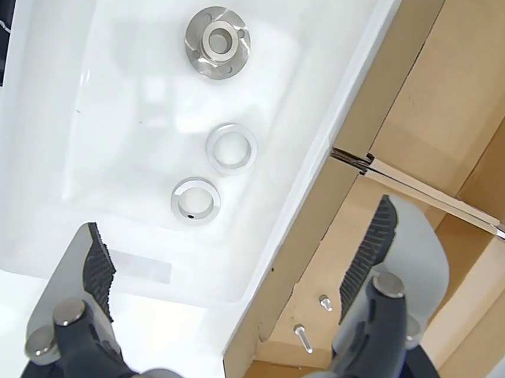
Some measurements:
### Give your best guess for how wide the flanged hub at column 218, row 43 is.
5.5 centimetres

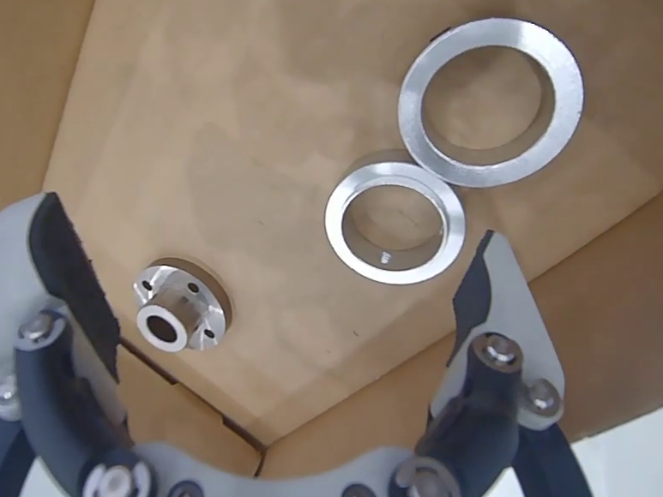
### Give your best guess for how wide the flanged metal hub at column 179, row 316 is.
4.5 centimetres

